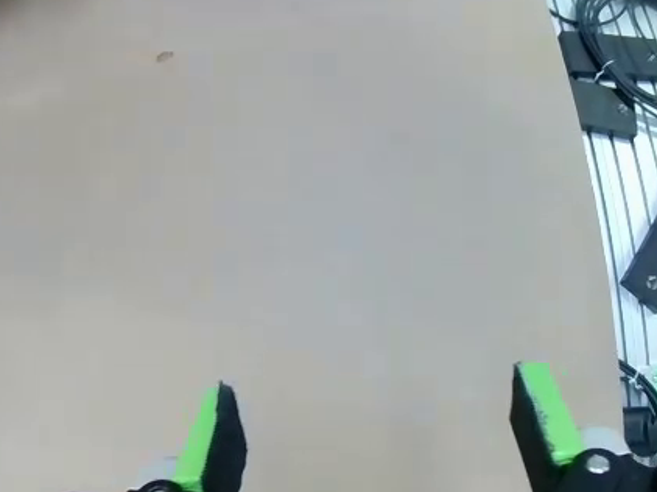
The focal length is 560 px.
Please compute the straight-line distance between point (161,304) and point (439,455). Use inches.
9.2 in

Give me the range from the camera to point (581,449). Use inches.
4.1 in

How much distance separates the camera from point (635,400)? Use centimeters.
51.0 cm

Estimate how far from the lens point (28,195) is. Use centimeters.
42.6 cm

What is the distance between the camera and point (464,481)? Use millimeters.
379 mm

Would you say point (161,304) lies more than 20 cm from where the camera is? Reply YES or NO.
YES

